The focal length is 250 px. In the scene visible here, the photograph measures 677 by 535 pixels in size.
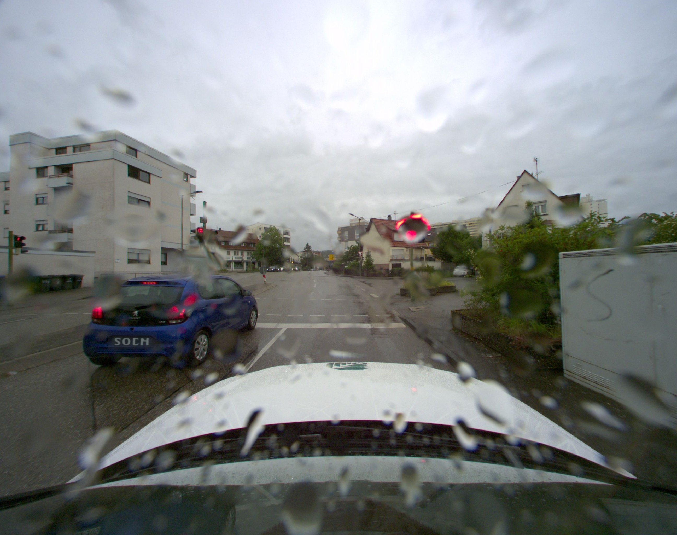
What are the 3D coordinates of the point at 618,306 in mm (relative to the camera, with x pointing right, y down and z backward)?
(2669, 389, -2453)

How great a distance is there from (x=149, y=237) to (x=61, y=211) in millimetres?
7392

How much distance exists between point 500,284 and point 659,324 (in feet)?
6.51

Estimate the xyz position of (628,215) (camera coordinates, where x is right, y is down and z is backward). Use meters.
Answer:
(32.21, -5.64, -28.64)

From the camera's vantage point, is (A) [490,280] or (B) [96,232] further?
(B) [96,232]

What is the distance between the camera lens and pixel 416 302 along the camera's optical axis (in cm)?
958

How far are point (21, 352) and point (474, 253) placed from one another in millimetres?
8140

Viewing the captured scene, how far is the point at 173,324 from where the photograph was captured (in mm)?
3804

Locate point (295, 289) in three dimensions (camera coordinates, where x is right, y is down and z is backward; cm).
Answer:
(-308, 150, -1650)

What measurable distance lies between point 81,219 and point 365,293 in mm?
30066

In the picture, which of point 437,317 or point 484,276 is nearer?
point 484,276

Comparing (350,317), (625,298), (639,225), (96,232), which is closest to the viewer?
(625,298)

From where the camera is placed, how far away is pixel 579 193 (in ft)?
77.9

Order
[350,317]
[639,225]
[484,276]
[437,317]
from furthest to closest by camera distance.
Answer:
[639,225]
[350,317]
[437,317]
[484,276]

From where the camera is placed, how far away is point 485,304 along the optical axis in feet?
15.5

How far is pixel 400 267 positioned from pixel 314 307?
85.6 ft

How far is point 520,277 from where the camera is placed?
3.98 m

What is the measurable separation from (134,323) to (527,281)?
237 inches

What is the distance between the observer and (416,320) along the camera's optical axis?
6.41 metres

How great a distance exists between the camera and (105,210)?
24.7m

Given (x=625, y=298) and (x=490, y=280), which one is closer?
(x=625, y=298)

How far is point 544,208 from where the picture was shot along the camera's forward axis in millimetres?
25261

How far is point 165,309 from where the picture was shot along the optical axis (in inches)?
147
